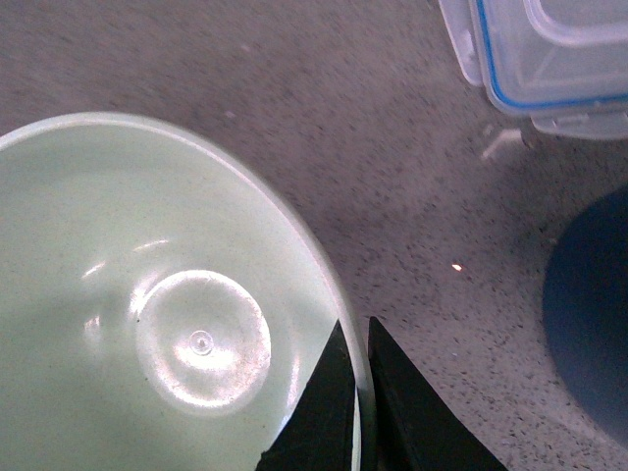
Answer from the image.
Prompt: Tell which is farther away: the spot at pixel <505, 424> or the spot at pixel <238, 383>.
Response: the spot at pixel <505, 424>

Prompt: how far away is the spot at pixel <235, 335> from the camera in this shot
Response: approximately 14.5 cm

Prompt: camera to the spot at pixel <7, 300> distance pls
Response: approximately 13.1 cm

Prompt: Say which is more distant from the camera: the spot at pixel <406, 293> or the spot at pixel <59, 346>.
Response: the spot at pixel <406, 293>

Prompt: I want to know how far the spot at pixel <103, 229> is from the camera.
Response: approximately 13.7 cm

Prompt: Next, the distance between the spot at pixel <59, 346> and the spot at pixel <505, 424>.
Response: approximately 21.4 cm

